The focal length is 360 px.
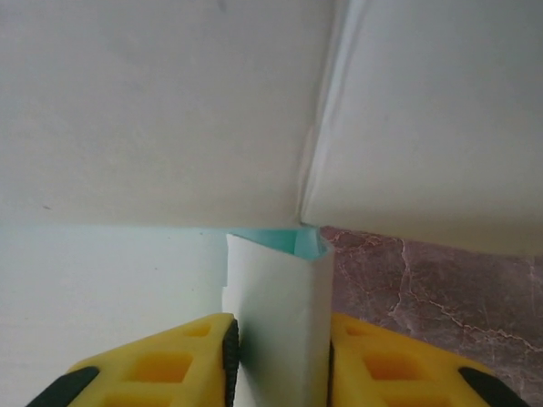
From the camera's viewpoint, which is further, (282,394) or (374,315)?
(374,315)

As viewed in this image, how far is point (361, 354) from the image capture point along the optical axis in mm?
69

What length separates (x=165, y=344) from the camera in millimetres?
73

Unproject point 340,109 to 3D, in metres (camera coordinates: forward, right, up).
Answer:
(0.062, 0.012, 0.017)

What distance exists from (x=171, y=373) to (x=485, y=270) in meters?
0.145

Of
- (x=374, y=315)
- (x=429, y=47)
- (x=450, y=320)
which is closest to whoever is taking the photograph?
(x=429, y=47)

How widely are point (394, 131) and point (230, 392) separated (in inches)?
2.73

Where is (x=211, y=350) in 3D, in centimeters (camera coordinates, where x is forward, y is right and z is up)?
(7.1, -1.2, -2.9)

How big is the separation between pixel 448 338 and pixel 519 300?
3.5 cm

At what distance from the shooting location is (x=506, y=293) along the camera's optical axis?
152mm

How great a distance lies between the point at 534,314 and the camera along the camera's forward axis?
145 mm

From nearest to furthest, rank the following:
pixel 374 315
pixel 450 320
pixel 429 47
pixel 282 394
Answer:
pixel 429 47 < pixel 282 394 < pixel 450 320 < pixel 374 315

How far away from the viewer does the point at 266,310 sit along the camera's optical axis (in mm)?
85

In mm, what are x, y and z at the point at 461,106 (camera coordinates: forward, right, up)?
(59, 32, 17)

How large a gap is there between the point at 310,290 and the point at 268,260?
1.6 cm

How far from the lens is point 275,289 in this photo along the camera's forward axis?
0.081 metres

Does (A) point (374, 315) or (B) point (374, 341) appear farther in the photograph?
(A) point (374, 315)

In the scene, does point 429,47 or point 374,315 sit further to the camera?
point 374,315

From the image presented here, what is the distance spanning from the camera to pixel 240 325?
0.328ft

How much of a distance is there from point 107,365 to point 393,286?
15.1 cm

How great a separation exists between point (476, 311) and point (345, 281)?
66 millimetres

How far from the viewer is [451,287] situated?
167mm

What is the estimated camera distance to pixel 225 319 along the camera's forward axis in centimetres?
8.5
